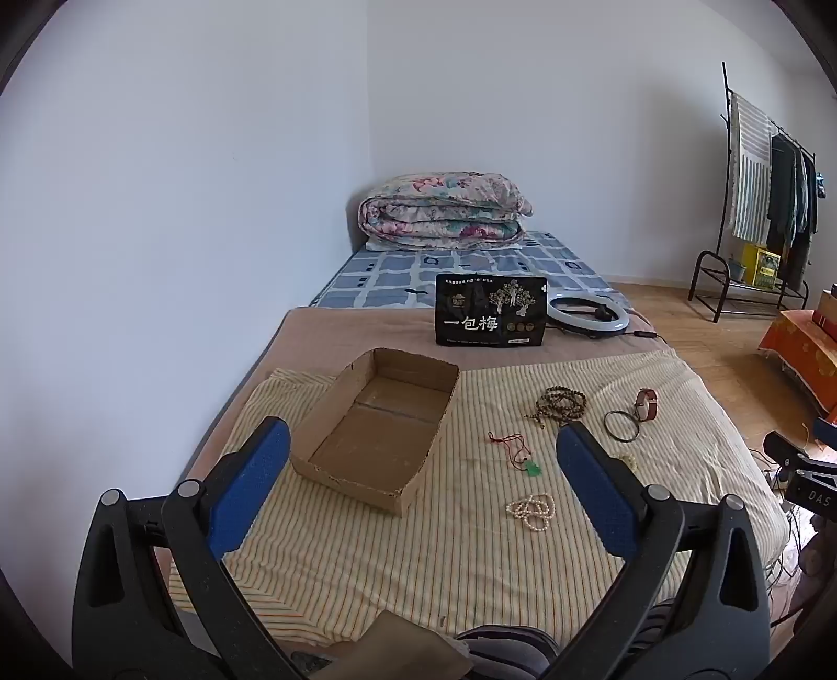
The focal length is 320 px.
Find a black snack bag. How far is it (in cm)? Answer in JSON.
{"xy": [490, 309], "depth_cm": 65.2}
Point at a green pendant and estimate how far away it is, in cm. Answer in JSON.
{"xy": [533, 468], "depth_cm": 39.8}
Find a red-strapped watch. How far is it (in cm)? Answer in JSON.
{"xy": [646, 405], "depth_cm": 43.6}
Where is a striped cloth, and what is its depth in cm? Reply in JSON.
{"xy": [418, 554], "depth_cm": 30.2}
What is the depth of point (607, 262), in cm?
180.5
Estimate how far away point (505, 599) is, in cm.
24.4
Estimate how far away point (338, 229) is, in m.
1.186
